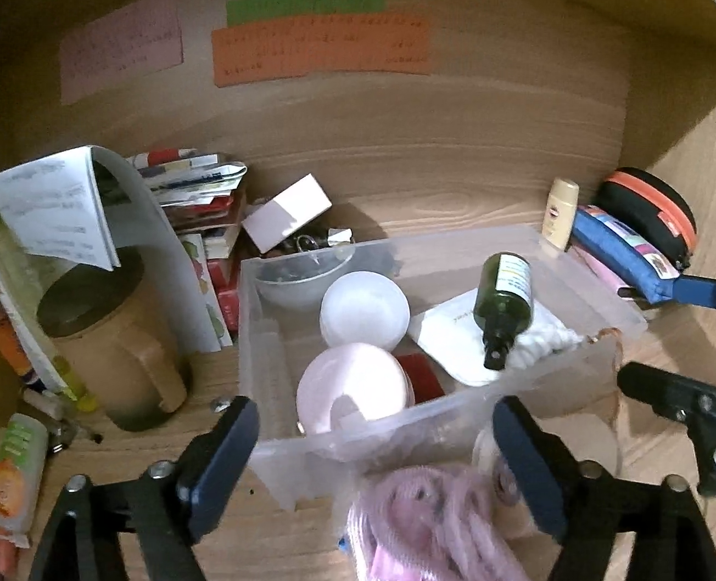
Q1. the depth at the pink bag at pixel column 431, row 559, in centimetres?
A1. 10.5 cm.

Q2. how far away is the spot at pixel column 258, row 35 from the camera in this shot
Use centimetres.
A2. 23.5 cm.

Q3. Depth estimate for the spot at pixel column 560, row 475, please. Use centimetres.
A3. 6.0 cm.

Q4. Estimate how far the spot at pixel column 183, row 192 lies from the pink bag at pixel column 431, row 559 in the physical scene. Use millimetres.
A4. 258 mm.

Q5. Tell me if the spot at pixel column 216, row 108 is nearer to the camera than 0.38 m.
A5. Yes.

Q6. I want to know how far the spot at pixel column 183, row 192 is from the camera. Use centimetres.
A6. 20.7 cm.

